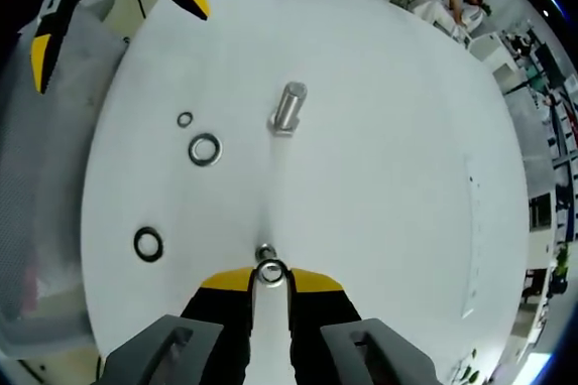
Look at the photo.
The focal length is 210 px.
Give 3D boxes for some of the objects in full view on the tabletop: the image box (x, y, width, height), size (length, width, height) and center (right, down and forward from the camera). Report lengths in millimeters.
1. silver metal bolt: [269, 82, 38, 54]; [27, 23, 66]; [1, -73, 191] mm

